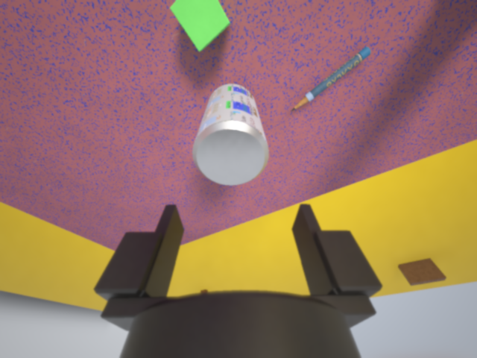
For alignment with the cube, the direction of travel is left.
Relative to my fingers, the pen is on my right.
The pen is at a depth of 0.205 m.
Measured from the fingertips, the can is 0.062 m away.
